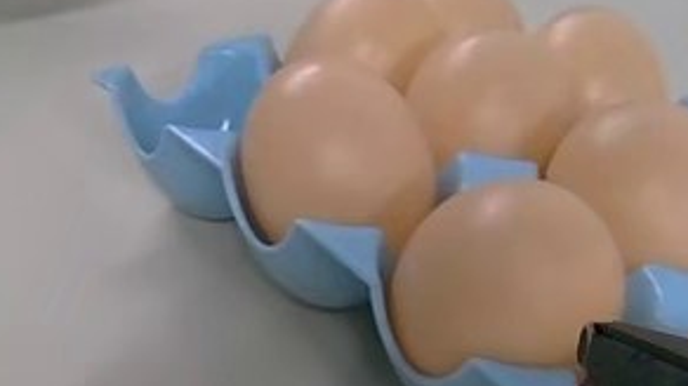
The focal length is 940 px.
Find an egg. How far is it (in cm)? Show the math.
Pixel: (510, 264)
Endpoints: (389, 284), (620, 267)
Span in the image = sqrt((620 - 389)^2 + (284 - 267)^2) = 232 px
Physical span: about 4.1 cm
Depth = focal length * physical span / span in the image = 940 * 4.1 / 232 = 16.6 cm
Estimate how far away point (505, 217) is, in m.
0.167
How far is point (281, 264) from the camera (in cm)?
20.1
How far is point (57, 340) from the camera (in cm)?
20.4
